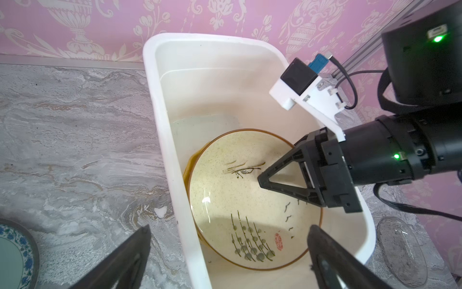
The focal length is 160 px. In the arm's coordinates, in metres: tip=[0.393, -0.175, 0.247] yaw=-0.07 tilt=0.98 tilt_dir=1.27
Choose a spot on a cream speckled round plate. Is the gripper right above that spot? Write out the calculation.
Cream speckled round plate: at (237, 200)
Where the gripper would land: (184, 233)
Error right in the picture ~ 0.055 m
Error up in the picture ~ 0.038 m
Picture right, in the arm's axes = (cos(yaw), sin(yaw)) = (cos(-0.07), sin(-0.07)) = (0.998, -0.070)
Picture up, in the arm's axes = (-sin(yaw), cos(yaw)) = (0.070, 0.998)
Move = error right * picture right + error up * picture up = 0.055 * (0.998, -0.070) + 0.038 * (0.070, 0.998) = (0.058, 0.034) m
Goal = tip + move = (0.393, -0.175) + (0.058, 0.034) = (0.451, -0.141) m
Length of the move = sqrt(0.058**2 + 0.034**2) = 0.067 m
Lined up (within 0.02 m)? 0.067 >= 0.02, so no
